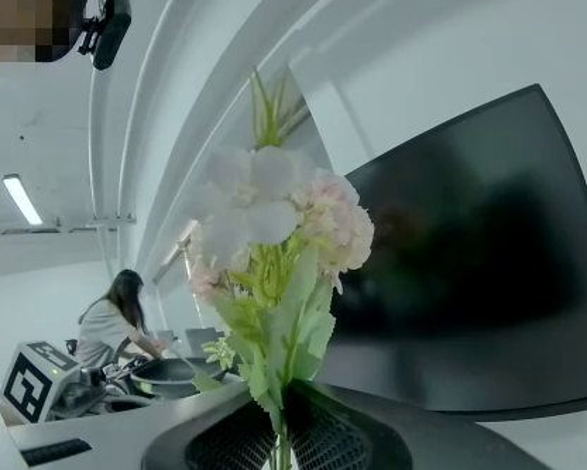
quick check: the spot at (150, 263) or the spot at (435, 195) closer to cam? the spot at (435, 195)
Which has more distance from the camera: the spot at (391, 195) or the spot at (153, 209)? the spot at (153, 209)
Tell me if the spot at (151, 213) is beyond 3 m from the camera. no
How far is the spot at (335, 373) from me, looking through this camera in m? roughly 0.30 m
